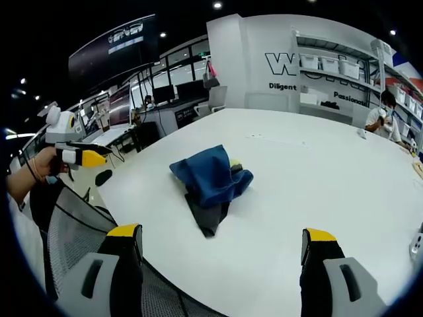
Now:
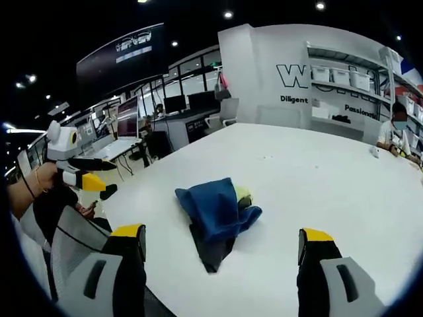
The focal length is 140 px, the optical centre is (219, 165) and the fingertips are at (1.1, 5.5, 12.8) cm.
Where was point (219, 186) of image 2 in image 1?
[212, 152]
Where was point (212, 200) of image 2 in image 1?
[207, 164]
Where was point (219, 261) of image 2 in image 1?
[215, 224]
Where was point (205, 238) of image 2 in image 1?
[201, 201]
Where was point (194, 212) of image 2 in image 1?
[190, 179]
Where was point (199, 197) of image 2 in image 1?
[194, 164]
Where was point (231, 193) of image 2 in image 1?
[224, 156]
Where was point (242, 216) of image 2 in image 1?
[235, 177]
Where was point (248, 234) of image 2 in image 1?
[242, 200]
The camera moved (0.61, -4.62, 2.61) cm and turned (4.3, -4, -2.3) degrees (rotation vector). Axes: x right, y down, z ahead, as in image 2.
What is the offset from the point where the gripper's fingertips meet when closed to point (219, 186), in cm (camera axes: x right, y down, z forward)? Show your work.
In image 1: (212, 152)
Lens distortion: small
With the camera's turn undone = (212, 152) rotated by (-4.3, 4, 2.3) degrees = (222, 162)
Disparity in y = 162 - 186 = -24 px
Pixels from centre = 162 - 165 = -3 px
Depth = (focal length * move down - pixels from centre * move ahead) / disparity = (140 * (-4.62) - (-3) * 2.61) / (-24) = (-646.8 - (-7.83)) / (-24) = -638.97 / (-24) = 26.6 cm
Right of the camera = (x - centre x) * depth / focal length = (219 - 219) * 26.6 / 140 = 0.0 cm
Down from the camera = (y - centre y) * depth / focal length = (186 - 165) * 26.6 / 140 = 4.0 cm
Offset = (right, down, depth) - fingertips = (0.0, 4.0, 26.6) - (1.1, 5.5, 12.8) = (-1.1, -1.5, 13.8) cm
Between the fingers? no
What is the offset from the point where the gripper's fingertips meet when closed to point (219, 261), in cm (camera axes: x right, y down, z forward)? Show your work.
In image 1: (215, 224)
Lens distortion: too large to triangulate
Depth: about 21.8 cm
Right of the camera: about -0.1 cm
Down from the camera: about 18.1 cm
Offset = (right, down, depth) - fingertips = (-0.1, 18.1, 21.8) - (1.1, 5.5, 12.8) = (-1.2, 12.6, 9.0) cm
Between the fingers? no
